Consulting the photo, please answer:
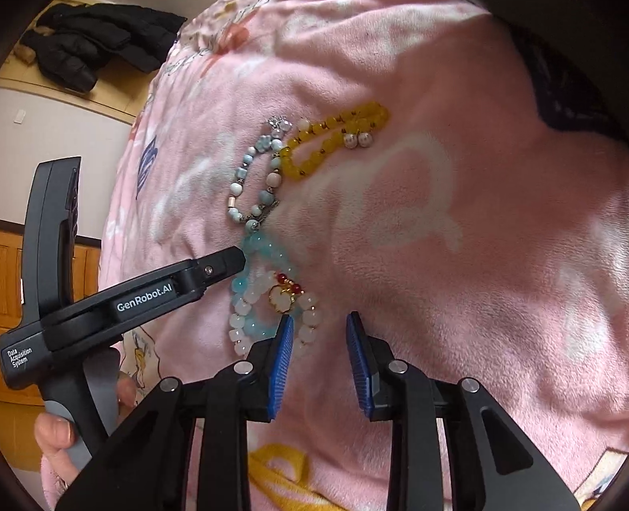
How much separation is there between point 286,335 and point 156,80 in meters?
0.89

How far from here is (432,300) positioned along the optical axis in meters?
0.09

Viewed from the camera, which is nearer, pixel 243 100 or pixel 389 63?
pixel 389 63

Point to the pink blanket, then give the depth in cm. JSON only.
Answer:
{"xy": [473, 234], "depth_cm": 8.7}

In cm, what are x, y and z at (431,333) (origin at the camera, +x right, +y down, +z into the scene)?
(4.8, 3.2, 9.0)

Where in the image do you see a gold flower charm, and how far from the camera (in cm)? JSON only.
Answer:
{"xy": [282, 298], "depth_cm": 14.2}

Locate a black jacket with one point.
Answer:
(98, 38)

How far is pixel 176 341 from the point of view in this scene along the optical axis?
20.7 cm

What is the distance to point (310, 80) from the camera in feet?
0.49

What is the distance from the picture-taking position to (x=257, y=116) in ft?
0.57

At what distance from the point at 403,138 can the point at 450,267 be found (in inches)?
2.69

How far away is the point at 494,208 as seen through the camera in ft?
0.27

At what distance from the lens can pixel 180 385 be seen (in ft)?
0.20

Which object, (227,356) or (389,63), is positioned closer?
(389,63)

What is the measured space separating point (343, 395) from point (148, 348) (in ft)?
0.95

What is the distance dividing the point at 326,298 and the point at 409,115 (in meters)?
0.11

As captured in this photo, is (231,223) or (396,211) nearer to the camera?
(396,211)

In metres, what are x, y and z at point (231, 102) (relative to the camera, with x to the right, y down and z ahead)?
(-0.082, -0.151, 0.199)

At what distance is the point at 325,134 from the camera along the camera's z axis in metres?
0.14

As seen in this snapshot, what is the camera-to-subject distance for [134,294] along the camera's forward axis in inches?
3.26
